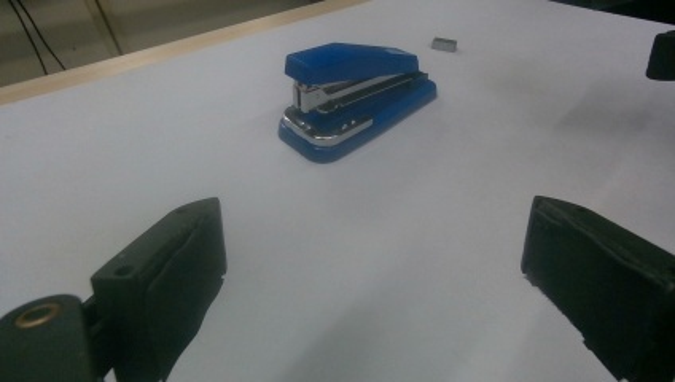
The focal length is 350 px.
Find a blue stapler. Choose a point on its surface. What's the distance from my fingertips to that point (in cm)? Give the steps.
Where the fingertips would meet: at (367, 214), depth ≈ 11.4 cm
Blue stapler: at (362, 85), depth ≈ 24.7 cm
Forward = object depth - fingertip depth = 24.7 - 11.4 = 13.3 cm
Right of the fingertips ≈ 0.8 cm
Down from the fingertips ≈ -8.3 cm
Total distance = sqrt(forward^2 + right^2 + down^2) = sqrt(13.3^2 + 0.8^2 + (-8.3)^2) = 15.7 cm
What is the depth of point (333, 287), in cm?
16.6
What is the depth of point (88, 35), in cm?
115.7
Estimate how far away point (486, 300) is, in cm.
16.1
